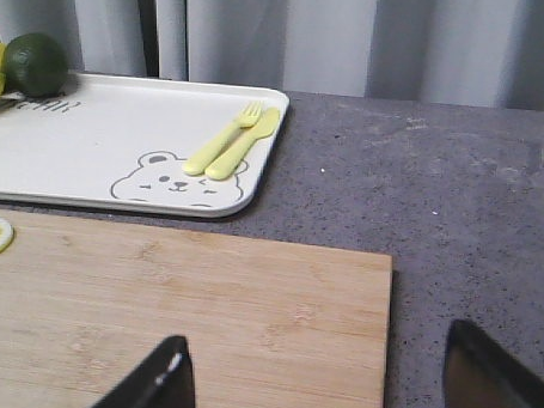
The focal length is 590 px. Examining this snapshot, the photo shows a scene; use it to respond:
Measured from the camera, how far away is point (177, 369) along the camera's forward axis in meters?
0.099

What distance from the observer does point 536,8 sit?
2.114ft

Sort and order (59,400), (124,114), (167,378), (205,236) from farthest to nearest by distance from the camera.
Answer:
(124,114)
(205,236)
(59,400)
(167,378)

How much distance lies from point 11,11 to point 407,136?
51.9 cm

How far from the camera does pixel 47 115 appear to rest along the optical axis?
2.130ft

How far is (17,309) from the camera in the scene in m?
0.377

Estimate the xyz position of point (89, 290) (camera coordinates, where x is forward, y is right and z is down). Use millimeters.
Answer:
(392, -118, 56)

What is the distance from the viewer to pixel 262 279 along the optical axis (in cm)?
39.7

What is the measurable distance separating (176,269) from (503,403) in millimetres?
341

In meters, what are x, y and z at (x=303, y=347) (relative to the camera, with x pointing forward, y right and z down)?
(0.342, 0.018, 0.084)

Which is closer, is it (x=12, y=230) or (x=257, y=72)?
(x=12, y=230)

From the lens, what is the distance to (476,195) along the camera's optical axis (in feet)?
1.702

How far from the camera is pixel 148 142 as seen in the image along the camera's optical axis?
0.598m

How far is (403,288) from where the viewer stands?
41.2 centimetres

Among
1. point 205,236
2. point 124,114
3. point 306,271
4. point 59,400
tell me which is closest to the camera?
point 59,400

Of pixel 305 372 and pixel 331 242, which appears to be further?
pixel 331 242

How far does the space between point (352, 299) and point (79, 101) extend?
443mm

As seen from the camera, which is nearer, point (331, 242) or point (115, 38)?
point (331, 242)

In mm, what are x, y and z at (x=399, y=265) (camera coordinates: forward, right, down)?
(436, 96, 46)

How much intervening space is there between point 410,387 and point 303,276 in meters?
0.102

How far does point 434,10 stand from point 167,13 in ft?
1.033

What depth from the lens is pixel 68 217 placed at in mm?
462

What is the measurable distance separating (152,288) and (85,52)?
1.639ft
